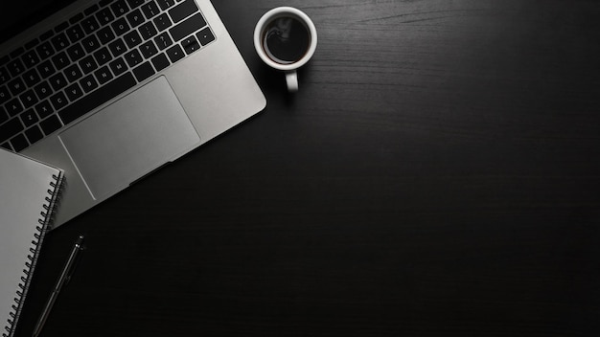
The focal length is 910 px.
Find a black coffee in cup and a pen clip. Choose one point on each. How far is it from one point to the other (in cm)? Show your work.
Black coffee in cup: at (286, 39), depth ≈ 99.5 cm
Pen clip: at (76, 258), depth ≈ 100.7 cm
Difference in the image plane ≈ 33.4 cm
Depth difference = 100.7 − 99.5 = 1.2 cm
Distance = √(difference in the image plane² + depth difference²) = √(33.4² + 1.2²) = 33.4 cm
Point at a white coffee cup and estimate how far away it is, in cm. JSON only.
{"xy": [286, 41], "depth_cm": 99.5}
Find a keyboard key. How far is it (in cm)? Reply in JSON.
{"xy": [97, 98], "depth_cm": 100.0}
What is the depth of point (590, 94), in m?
1.024
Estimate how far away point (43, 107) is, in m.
0.996
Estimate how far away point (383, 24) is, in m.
1.024
